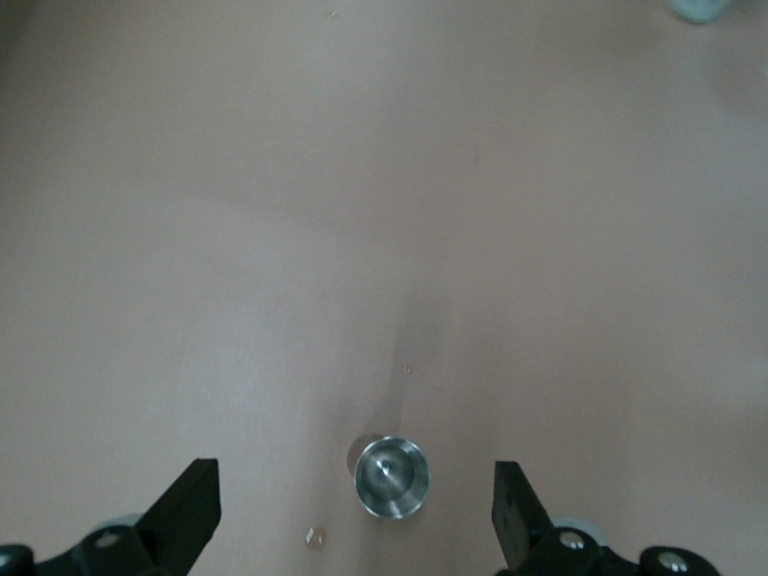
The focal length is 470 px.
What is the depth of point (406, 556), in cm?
38.0
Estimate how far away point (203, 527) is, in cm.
13.7
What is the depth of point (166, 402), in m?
0.382
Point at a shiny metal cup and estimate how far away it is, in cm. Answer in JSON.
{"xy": [390, 471], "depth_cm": 30.0}
